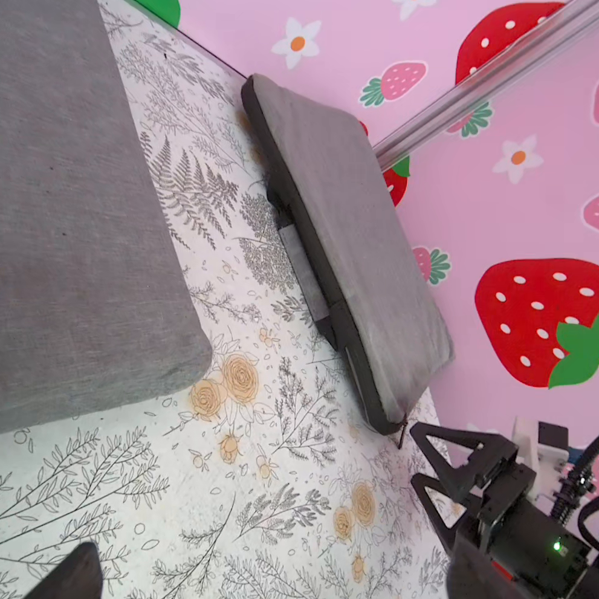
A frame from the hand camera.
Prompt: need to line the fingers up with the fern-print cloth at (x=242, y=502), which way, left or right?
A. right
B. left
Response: B

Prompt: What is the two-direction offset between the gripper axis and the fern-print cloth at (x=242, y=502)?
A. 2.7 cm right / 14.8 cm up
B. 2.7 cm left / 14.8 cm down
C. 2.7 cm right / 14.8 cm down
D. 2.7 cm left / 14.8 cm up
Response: B

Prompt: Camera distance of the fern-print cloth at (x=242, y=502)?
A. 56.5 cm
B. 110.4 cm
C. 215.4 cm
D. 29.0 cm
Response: D

